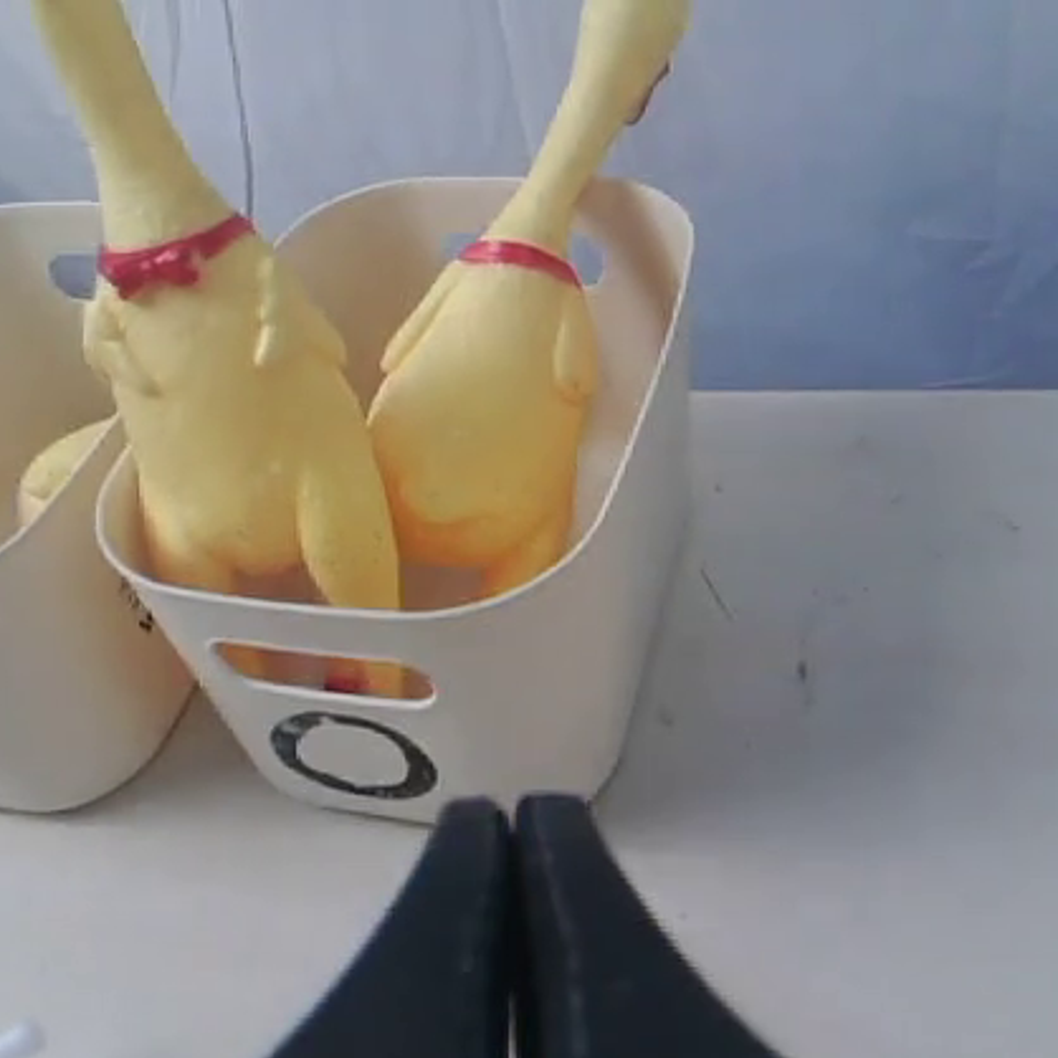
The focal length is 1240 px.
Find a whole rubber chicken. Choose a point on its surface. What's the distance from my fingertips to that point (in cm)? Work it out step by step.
Where the fingertips would meet: at (509, 886), depth ≈ 12.0 cm
Whole rubber chicken: at (221, 360), depth ≈ 39.0 cm
Ahead = object depth - fingertip depth = 39.0 - 12.0 = 27.0 cm
Right of the fingertips ≈ -9.1 cm
Down from the fingertips ≈ -9.3 cm
Distance = sqrt(ahead^2 + right^2 + down^2) = sqrt(27.0^2 + (-9.1)^2 + (-9.3)^2) = 30.0 cm
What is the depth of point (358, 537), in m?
0.42
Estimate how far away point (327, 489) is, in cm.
41.3
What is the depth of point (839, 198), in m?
0.67
